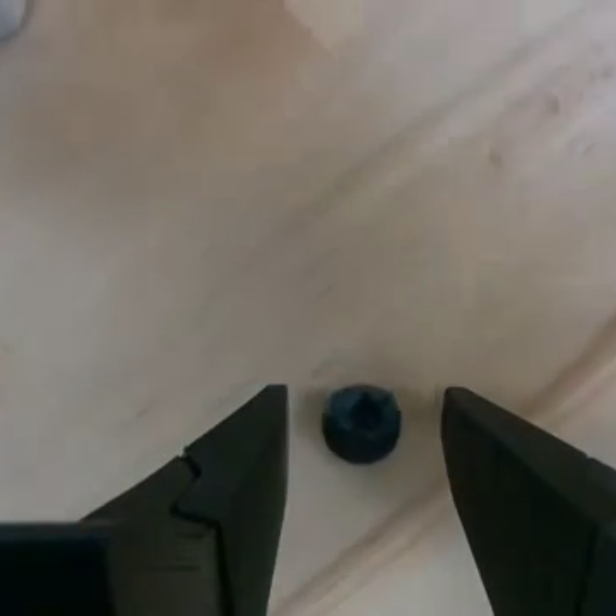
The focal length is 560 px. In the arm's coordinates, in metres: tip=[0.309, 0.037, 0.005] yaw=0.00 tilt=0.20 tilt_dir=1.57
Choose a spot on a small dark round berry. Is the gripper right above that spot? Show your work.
Small dark round berry: pixel (363, 418)
Spot straight below the gripper: (364, 396)
Error right in the image ≈ 0.000 m
Error up in the image ≈ -0.005 m
Image right, in the arm's axes = (cos(yaw), sin(yaw)) = (cos(0.00), sin(0.00)) = (1.000, 0.000)
Image up, in the arm's axes = (-sin(yaw), cos(yaw)) = (0.000, 1.000)
Move = error right × image right + error up × image up = 0.000 × (1.000, 0.000) + (-0.005) × (0.000, 1.000) = (0.000, -0.005) m
New position = tip + move = (0.309, 0.037) + (0.000, -0.005) = (0.309, 0.032) m
Length of the move = √(0.000² + (-0.005)²) = 0.005 m
Lined up (within 0.02 m)? 0.005 < 0.02, so yes
